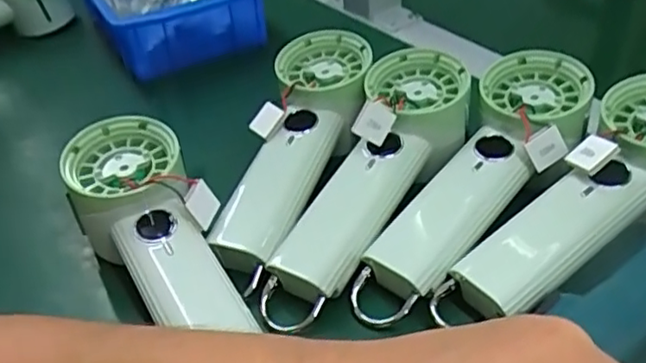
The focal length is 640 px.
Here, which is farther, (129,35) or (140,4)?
(140,4)

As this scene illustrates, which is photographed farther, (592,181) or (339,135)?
(339,135)

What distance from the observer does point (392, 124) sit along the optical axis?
0.367 m

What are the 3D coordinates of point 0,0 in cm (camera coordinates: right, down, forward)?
(-28.6, -16.0, 57.0)

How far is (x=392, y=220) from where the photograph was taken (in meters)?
0.347

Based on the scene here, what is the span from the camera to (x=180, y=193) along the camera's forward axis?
1.101 feet

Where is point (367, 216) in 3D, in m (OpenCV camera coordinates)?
(0.023, 0.018, 0.339)

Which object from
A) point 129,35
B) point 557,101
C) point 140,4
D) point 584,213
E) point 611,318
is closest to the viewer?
point 611,318

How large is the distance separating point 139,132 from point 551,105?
237mm

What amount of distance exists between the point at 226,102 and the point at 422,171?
0.274 metres

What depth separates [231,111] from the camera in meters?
0.612

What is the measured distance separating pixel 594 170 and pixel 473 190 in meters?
0.061

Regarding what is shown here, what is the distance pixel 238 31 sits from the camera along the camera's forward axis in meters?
0.562

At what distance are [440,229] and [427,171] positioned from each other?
53 millimetres

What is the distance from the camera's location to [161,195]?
335 millimetres

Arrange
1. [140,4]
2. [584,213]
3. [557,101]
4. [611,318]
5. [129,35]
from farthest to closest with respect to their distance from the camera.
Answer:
[140,4] → [129,35] → [557,101] → [584,213] → [611,318]

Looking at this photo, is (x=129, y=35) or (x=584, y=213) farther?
(x=129, y=35)

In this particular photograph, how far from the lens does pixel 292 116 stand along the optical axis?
40.0 centimetres

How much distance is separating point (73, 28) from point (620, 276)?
0.519 meters

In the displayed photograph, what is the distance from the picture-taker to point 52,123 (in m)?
0.603

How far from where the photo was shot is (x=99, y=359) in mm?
207

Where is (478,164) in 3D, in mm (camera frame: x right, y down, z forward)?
(86, -9, 354)

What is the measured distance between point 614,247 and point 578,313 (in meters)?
0.083
